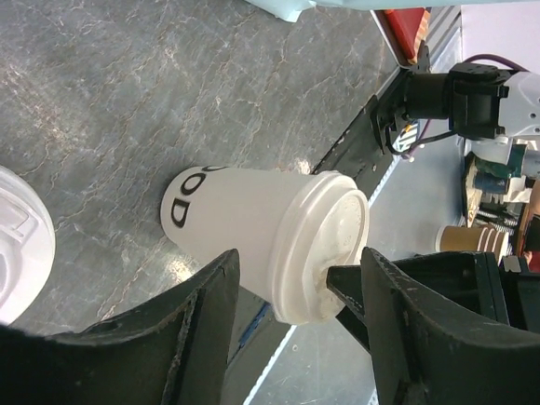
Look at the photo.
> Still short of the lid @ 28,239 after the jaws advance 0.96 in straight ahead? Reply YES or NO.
NO.
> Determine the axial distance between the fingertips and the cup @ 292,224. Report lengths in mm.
24
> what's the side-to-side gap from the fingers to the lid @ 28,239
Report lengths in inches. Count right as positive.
-4.9
